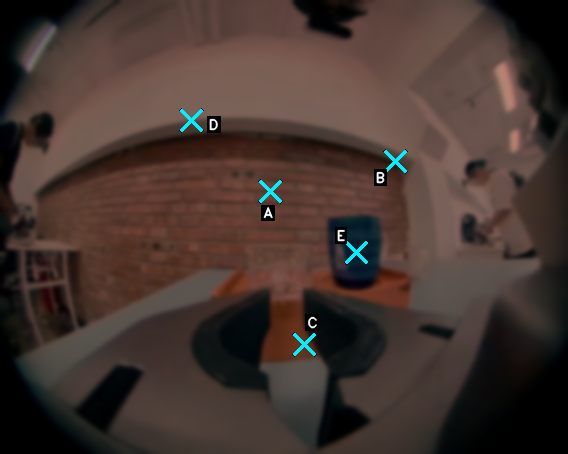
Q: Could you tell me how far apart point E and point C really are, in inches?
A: 4.6
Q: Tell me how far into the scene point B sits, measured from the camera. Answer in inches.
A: 28.7
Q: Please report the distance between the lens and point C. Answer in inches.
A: 4.4
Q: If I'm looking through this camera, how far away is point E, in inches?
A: 5.7
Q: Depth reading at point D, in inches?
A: 17.2
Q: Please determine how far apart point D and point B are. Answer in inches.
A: 48.2
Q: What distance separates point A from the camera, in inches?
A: 23.6
